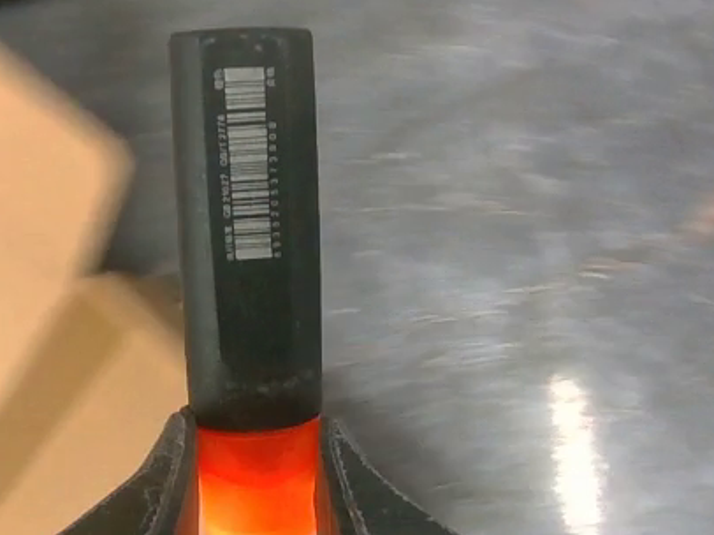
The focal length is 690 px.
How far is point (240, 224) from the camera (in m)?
0.12
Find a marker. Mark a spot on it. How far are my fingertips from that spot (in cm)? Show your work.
Where the fingertips would meet: pixel (264, 432), depth ≈ 14.9 cm
Marker: pixel (243, 83), depth ≈ 11.8 cm
Forward = object depth − fingertip depth = 11.8 − 14.9 = -3.1 cm
Right of the fingertips ≈ -0.3 cm
Down from the fingertips ≈ -6.4 cm
Total distance = √(forward² + right² + down²) = √((-3.1)² + (-0.3)² + (-6.4)²) = 7.1 cm
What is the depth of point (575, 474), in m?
0.30
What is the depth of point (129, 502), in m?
0.10
